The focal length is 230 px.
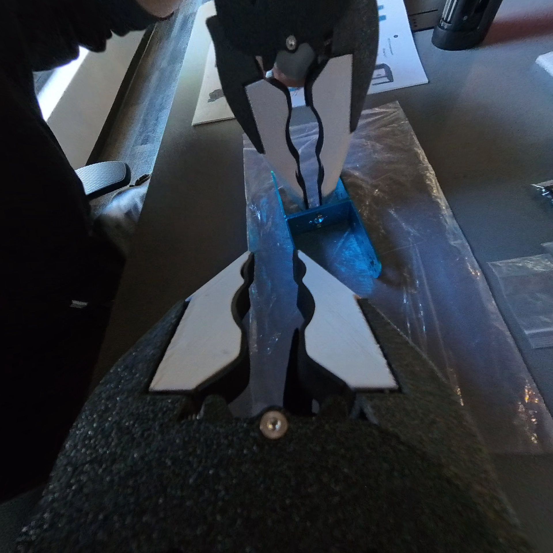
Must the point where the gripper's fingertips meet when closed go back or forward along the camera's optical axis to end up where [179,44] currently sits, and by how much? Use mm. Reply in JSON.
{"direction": "forward", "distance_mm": 2032}

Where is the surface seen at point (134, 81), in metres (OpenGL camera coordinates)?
(-1.263, 1.729, -2.062)

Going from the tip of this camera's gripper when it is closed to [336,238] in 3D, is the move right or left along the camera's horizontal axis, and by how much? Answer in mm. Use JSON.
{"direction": "right", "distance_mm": 53}

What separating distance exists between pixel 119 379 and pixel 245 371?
0.116 feet

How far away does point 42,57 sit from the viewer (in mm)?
251

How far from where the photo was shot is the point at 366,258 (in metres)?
0.185

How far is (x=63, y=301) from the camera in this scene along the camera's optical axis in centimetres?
24.6

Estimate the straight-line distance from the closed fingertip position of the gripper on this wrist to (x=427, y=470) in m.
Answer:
0.123

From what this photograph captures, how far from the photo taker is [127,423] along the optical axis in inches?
2.18

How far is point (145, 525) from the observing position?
39 millimetres

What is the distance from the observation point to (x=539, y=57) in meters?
0.235

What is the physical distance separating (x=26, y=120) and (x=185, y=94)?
0.665 ft

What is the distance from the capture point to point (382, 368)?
6.8cm

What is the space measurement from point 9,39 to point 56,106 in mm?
1804

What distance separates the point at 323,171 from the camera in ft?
0.582

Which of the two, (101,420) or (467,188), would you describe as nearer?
(101,420)

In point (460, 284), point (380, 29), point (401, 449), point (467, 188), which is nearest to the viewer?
point (401, 449)

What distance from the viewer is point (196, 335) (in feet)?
0.258

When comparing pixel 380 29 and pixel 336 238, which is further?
pixel 380 29

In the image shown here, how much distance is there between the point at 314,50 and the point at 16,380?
1.142ft

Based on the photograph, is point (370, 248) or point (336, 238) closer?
point (370, 248)

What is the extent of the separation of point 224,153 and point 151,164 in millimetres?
1593

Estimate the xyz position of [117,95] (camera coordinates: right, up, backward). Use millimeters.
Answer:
(-1300, 1482, -1902)

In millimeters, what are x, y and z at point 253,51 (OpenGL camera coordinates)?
(-13, 127, -131)

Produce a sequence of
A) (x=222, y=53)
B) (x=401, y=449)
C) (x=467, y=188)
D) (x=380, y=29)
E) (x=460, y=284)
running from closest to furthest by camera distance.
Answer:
(x=401, y=449)
(x=222, y=53)
(x=460, y=284)
(x=467, y=188)
(x=380, y=29)

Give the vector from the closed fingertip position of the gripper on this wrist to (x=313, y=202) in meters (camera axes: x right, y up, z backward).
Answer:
(0.036, 0.055, -0.068)

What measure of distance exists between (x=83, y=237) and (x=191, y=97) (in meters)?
0.247
